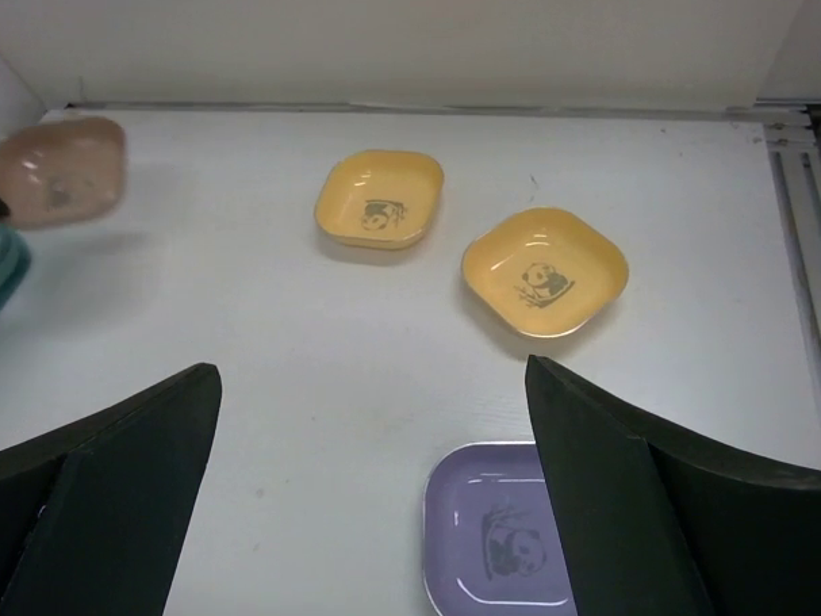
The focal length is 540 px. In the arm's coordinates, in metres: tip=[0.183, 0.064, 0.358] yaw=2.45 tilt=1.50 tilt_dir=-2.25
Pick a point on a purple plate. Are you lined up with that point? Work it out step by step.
Purple plate: at (497, 550)
Where the gripper would land if lowered vertically: (456, 574)
Error right in the image ~ 0.034 m
Error up in the image ~ 0.017 m
Image right, in the arm's axes = (cos(yaw), sin(yaw)) = (cos(2.45), sin(2.45)) = (-0.770, 0.638)
Image up, in the arm's axes = (-sin(yaw), cos(yaw)) = (-0.638, -0.770)
Move = error right * image right + error up * image up = 0.034 * (-0.770, 0.638) + 0.017 * (-0.638, -0.770) = (-0.037, 0.009) m
Target = tip + move = (0.183, 0.064) + (-0.037, 0.009) = (0.146, 0.073) m
Length of the move = sqrt((-0.037)**2 + 0.009**2) = 0.038 m
Lined up (within 0.02 m)? 0.038 >= 0.02, so no
